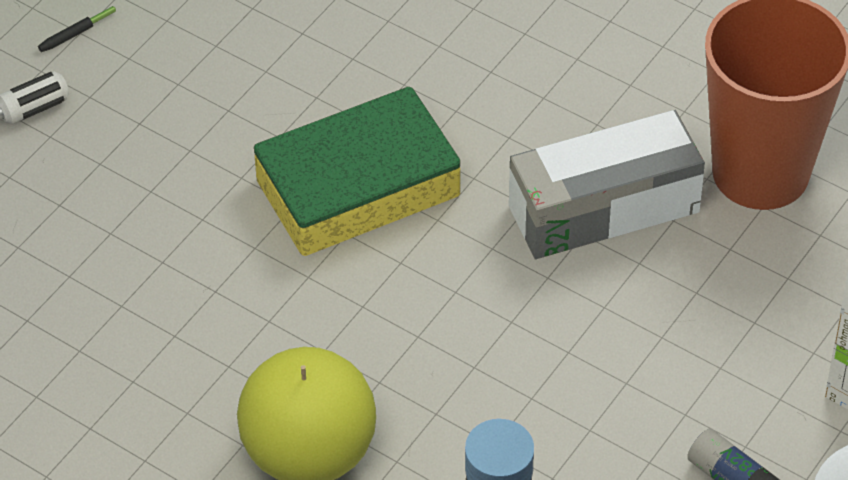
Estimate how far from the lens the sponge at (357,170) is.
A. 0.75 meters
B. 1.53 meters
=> B. 1.53 meters
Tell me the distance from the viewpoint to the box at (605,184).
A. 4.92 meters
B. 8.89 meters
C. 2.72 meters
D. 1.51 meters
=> D. 1.51 meters
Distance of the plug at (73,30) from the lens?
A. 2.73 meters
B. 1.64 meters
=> B. 1.64 meters
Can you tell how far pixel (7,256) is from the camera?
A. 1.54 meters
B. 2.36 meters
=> A. 1.54 meters
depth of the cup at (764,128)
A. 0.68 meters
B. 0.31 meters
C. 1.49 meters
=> C. 1.49 meters
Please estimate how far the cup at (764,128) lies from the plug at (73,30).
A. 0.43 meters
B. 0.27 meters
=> A. 0.43 meters
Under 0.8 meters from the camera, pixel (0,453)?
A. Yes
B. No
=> B. No
